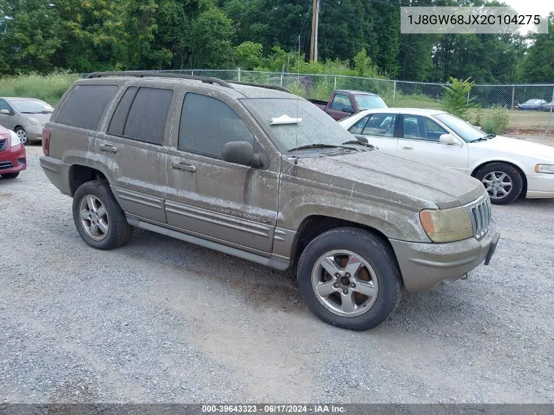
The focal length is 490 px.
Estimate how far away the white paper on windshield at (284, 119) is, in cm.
447.7
